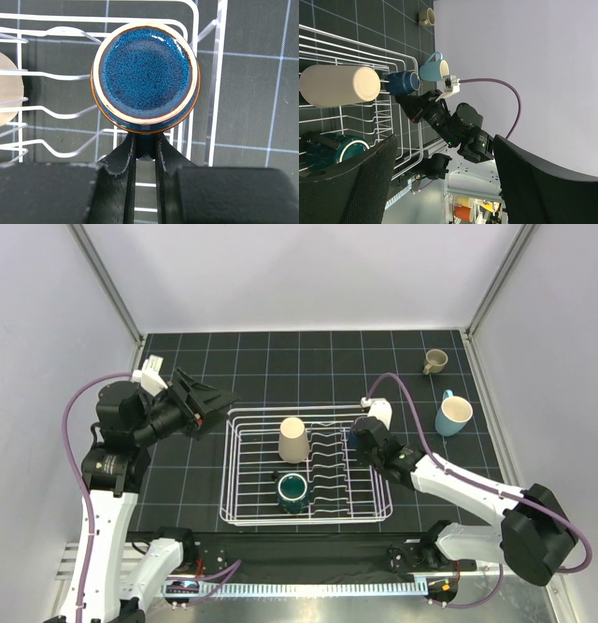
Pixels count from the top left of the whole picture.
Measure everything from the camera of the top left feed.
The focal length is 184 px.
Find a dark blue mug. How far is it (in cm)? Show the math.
Position in the image: (145, 77)
Endpoints: (145, 21), (145, 134)
Size in the image = 134 - 21 = 113 px
Real size ≈ 6.4 cm
Distance from the camera = focal length * real size / size in the image = 184 * 6.4 / 113 = 10.4 cm
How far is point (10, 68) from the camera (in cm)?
19.1
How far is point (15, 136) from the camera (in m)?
0.231
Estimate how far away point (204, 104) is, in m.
0.217
